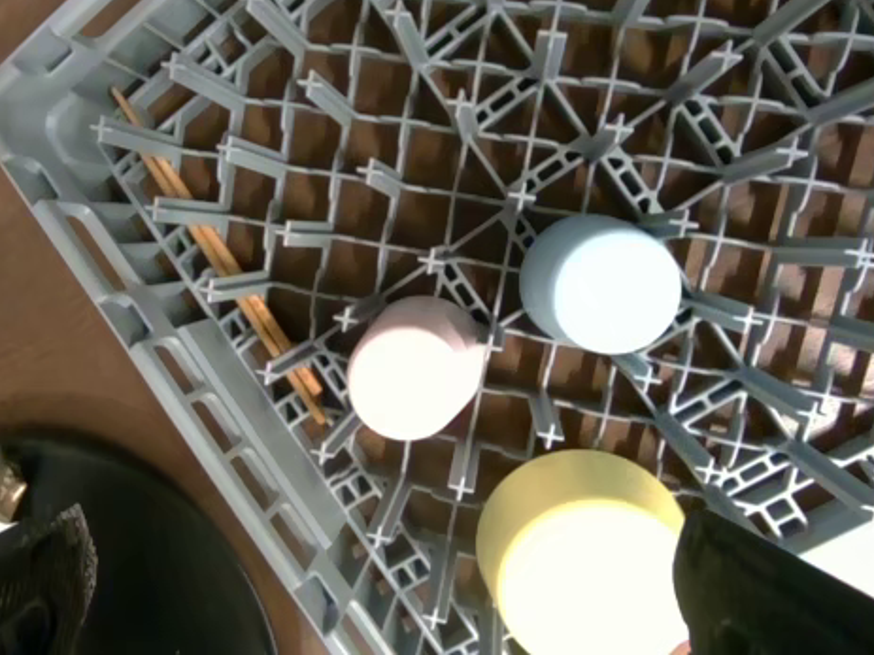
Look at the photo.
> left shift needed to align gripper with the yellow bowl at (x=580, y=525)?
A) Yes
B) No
B
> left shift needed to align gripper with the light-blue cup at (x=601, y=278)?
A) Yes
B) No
B
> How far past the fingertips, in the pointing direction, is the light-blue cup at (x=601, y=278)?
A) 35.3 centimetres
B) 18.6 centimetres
B
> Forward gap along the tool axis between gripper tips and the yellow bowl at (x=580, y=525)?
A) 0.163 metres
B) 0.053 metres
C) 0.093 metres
A
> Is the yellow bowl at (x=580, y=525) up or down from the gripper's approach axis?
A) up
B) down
B
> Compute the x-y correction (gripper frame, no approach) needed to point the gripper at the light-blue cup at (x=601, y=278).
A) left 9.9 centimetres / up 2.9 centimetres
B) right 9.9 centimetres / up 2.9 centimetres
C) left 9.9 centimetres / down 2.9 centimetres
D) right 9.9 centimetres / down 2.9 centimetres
D
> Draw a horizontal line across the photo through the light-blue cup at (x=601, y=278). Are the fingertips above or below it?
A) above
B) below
B
